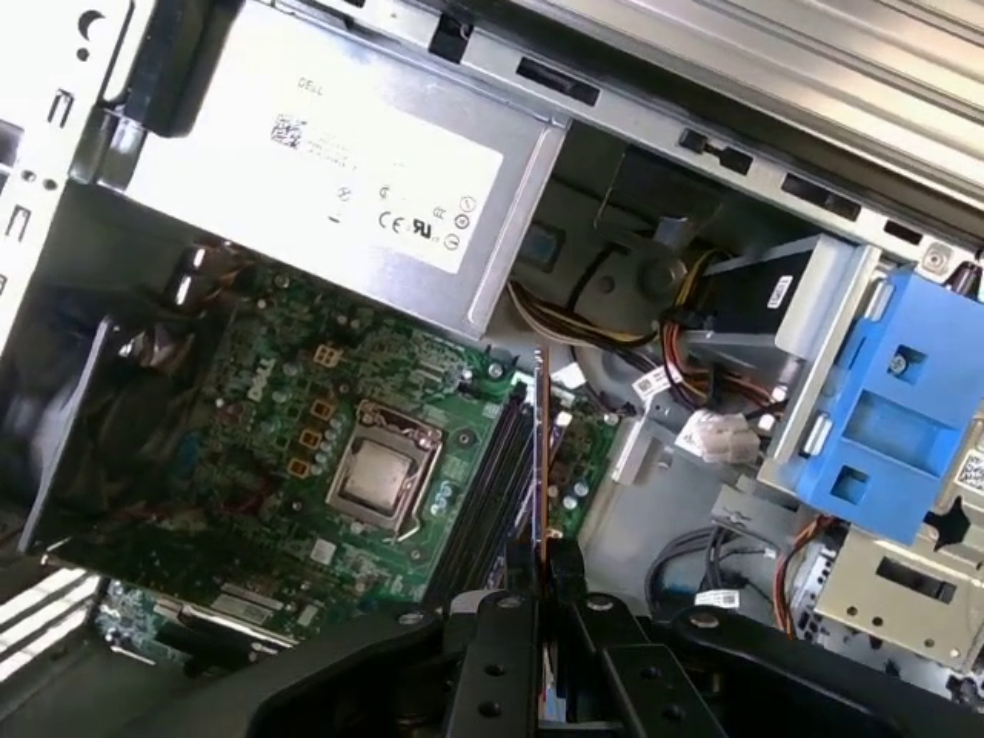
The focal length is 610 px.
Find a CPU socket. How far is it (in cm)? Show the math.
Pixel: (380, 480)
Endpoints: (368, 522), (406, 415)
Apparent span = √((406 − 368)² + (522 − 415)²) = 114 px
Physical span ≈ 6.6 cm
Distance from the camera = focal length × physical span ÷ apparent span = 610 × 6.6 ÷ 114 = 35.3 cm
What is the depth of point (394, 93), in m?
0.199
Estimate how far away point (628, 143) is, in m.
0.199
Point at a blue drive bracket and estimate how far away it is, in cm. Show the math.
Pixel: (903, 391)
Endpoints: (846, 518), (949, 293)
Apparent span = √((949 − 846)² + (518 − 293)²) = 247 px
Physical span ≈ 8.0 cm
Distance from the camera = focal length × physical span ÷ apparent span = 610 × 8.0 ÷ 247 = 19.8 cm
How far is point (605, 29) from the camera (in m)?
0.183
